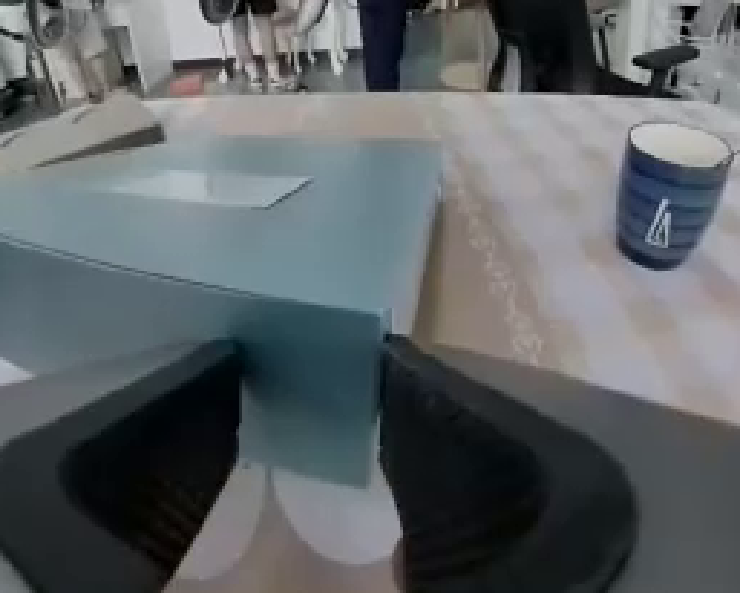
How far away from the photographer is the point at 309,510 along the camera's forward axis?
22.4 centimetres

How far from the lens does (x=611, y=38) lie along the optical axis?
2.332 m

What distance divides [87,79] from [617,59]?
3.877 metres

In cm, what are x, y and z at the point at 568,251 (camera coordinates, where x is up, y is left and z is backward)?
(2.8, -15.9, -34.6)

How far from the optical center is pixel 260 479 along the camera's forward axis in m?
0.235

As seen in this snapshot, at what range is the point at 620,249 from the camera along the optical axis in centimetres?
33.8

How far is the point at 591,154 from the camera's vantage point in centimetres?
44.7

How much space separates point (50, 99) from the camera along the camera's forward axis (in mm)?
3085

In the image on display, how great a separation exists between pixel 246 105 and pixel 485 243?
47.0 centimetres

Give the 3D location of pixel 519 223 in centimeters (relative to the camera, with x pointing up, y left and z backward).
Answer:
(5.8, -13.0, -37.5)

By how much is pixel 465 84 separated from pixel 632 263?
6.074ft

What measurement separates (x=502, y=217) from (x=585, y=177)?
0.118 metres

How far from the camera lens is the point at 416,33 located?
154.70 inches

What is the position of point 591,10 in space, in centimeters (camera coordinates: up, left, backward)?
(147.8, -131.7, -197.4)

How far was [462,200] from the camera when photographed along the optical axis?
0.407m

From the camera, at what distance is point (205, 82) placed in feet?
9.919

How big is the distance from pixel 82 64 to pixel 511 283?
359.2 centimetres

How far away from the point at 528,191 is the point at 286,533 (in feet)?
1.123
